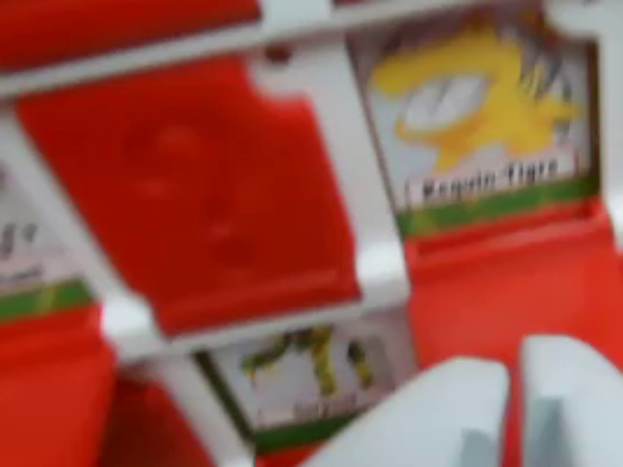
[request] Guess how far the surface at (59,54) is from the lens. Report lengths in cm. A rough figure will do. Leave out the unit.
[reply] 8
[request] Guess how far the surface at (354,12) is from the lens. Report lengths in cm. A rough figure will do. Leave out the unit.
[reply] 7
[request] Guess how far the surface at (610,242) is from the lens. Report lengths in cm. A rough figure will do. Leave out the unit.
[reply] 9
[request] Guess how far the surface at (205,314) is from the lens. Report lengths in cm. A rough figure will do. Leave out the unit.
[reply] 10
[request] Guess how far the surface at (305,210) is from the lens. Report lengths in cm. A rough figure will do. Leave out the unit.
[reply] 9
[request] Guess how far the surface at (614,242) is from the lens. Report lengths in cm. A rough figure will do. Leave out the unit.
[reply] 9
